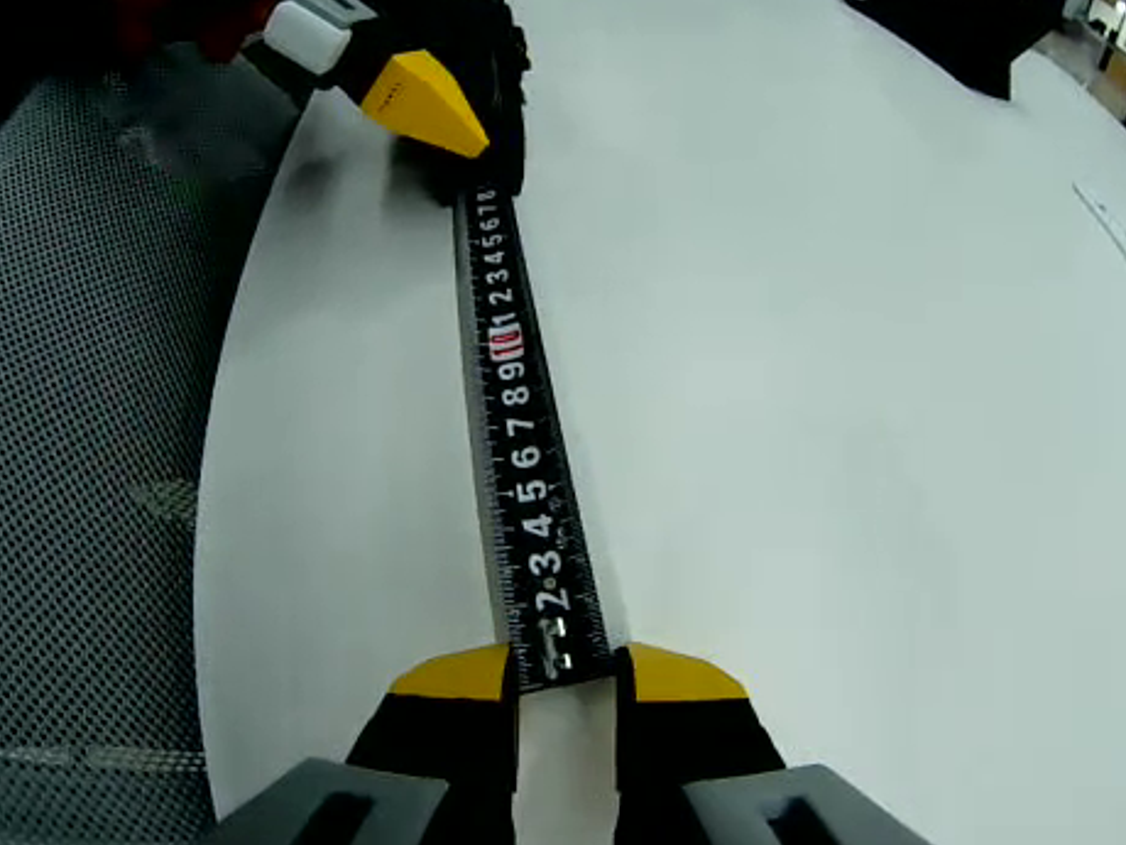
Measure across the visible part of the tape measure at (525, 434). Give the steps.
Actual span ~ 2.4 cm
Endpoints: (474, 446), (558, 427)
Span in the image = sqrt((558 - 474)**2 + (446 - 427)**2) = 86 px
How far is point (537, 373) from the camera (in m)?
0.152
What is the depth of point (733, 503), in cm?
14.4
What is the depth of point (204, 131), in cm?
21.9
